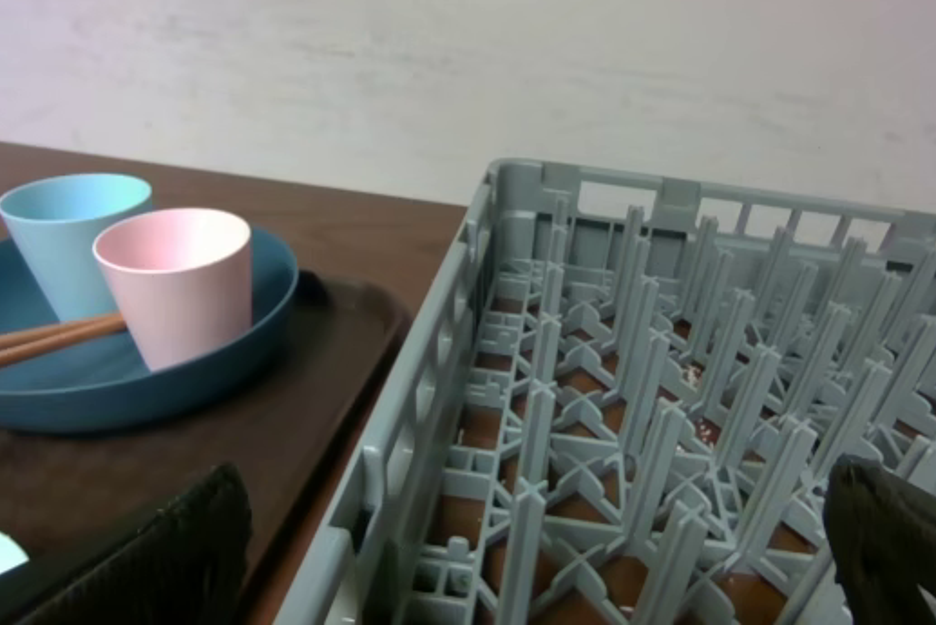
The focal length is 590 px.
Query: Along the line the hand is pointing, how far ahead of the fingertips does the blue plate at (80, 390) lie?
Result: 152 millimeters
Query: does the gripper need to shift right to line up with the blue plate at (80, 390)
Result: no
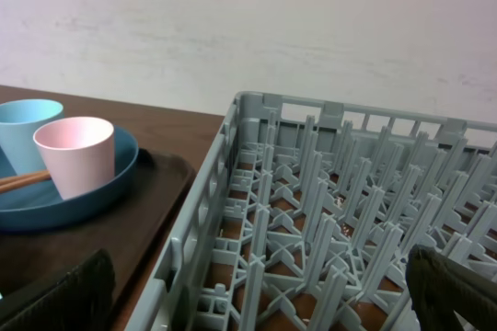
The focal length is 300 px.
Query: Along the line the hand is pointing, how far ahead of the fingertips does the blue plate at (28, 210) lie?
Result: 153 millimeters
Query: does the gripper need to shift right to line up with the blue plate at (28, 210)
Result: no
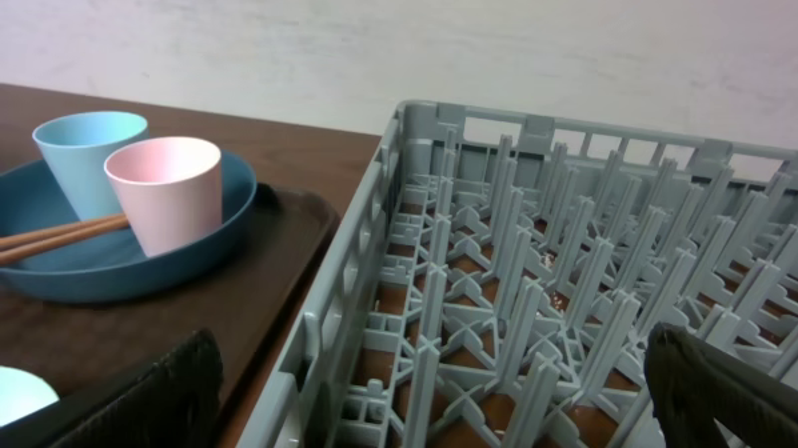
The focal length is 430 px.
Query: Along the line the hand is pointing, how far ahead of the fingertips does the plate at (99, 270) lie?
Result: 153 millimeters
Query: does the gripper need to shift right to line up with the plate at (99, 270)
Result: no
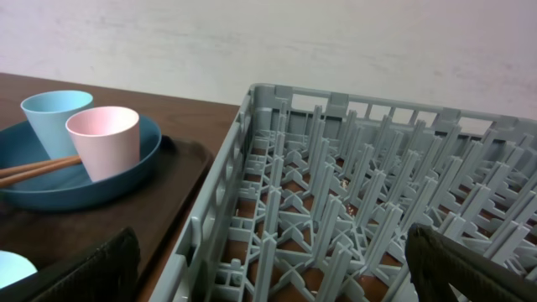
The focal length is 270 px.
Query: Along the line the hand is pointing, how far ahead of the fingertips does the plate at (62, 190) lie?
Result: 153 millimeters
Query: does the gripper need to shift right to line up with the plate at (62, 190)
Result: no
